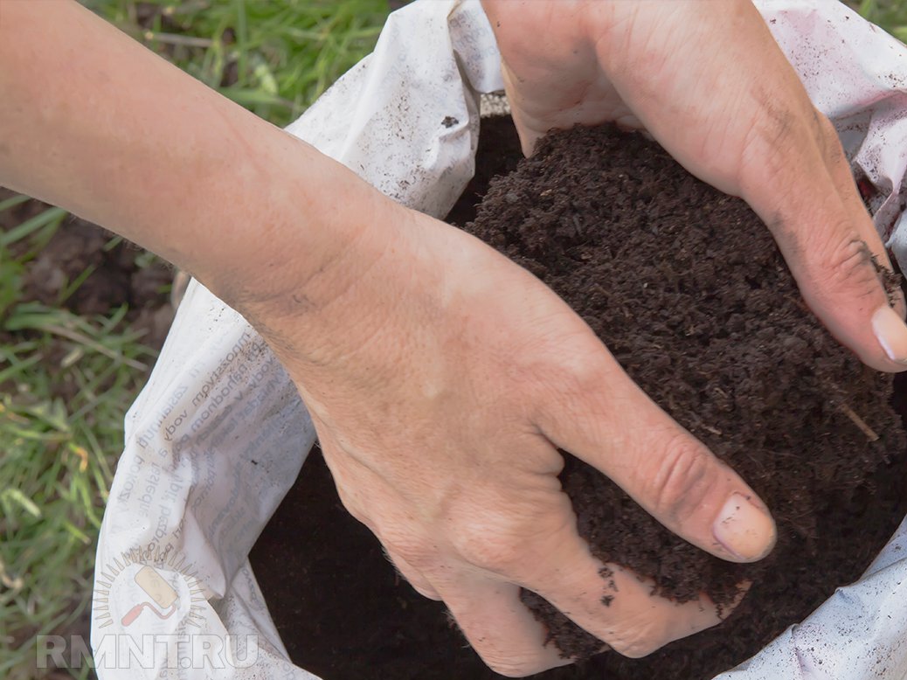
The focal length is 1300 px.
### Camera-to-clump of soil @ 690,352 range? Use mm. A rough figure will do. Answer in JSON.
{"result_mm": 324}

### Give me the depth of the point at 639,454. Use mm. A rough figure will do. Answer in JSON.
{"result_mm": 307}

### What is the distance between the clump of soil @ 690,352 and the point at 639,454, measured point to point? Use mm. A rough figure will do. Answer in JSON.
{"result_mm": 33}

